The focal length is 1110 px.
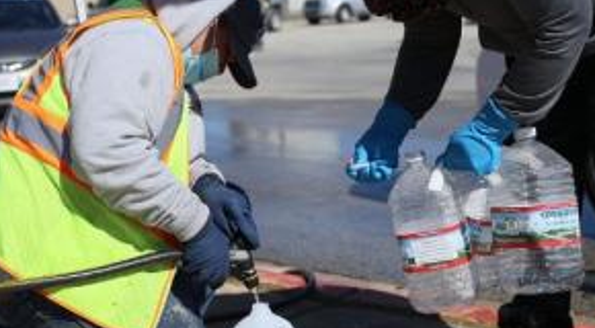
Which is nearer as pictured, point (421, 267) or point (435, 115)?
point (421, 267)

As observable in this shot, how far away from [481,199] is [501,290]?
0.28m

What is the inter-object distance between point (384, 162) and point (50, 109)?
984mm

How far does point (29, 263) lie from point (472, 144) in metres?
1.20

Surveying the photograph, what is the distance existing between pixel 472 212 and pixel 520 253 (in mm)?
173

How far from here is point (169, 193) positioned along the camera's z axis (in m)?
2.83

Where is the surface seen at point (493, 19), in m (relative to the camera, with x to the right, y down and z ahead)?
(0.49, -0.36, 2.77)

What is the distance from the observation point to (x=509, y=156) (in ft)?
10.2

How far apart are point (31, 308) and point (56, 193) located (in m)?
0.33

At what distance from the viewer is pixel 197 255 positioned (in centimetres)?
295

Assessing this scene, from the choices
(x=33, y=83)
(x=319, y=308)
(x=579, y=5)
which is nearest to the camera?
(x=579, y=5)

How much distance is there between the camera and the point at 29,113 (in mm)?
2942

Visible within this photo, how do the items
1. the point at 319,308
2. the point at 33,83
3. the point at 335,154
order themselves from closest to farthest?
the point at 33,83
the point at 319,308
the point at 335,154

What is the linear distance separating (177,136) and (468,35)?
20748mm

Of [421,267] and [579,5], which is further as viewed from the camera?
[421,267]

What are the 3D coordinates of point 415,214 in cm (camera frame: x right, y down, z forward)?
(33, 14, 313)

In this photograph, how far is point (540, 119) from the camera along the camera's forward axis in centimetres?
292

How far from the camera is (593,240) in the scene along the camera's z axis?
5.26 metres

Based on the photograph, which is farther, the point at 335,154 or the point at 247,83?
the point at 335,154

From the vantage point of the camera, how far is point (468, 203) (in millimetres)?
3071

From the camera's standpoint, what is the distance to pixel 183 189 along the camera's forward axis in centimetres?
289

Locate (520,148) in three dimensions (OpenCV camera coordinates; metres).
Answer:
(0.62, -0.04, 3.09)

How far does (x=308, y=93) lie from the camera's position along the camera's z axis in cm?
1324
